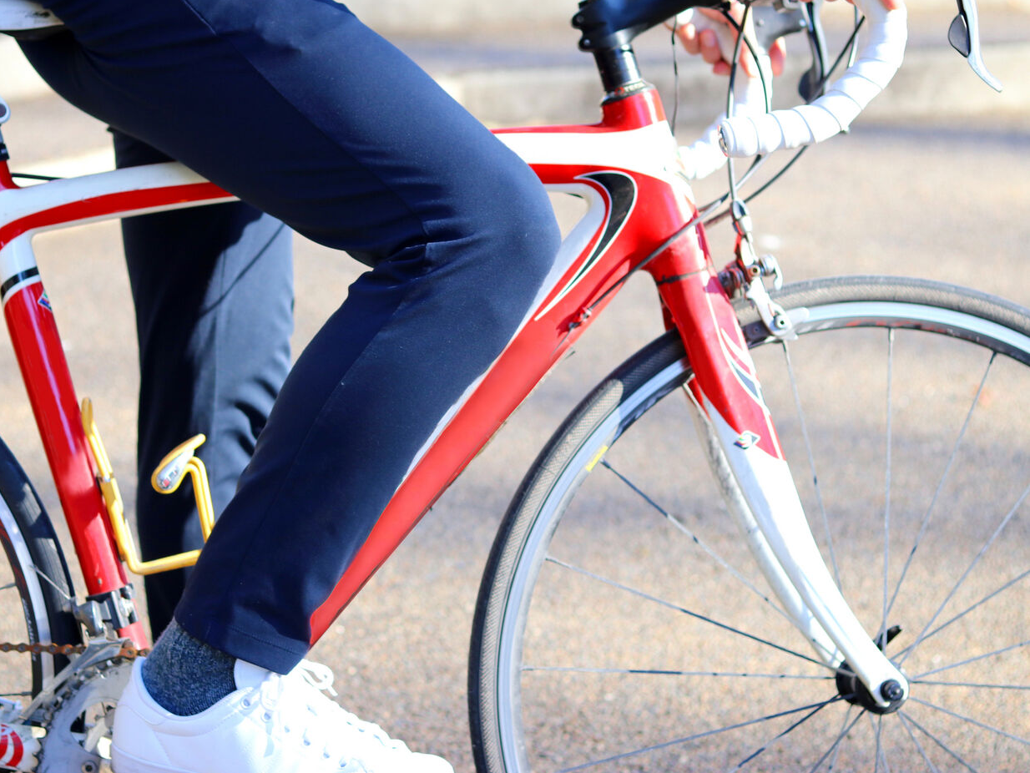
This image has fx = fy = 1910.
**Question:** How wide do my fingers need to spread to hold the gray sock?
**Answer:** Approximately 7 cm

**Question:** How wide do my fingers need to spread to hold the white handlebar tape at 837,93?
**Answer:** Approximately 3 cm

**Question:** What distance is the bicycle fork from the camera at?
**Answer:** Approximately 147 cm

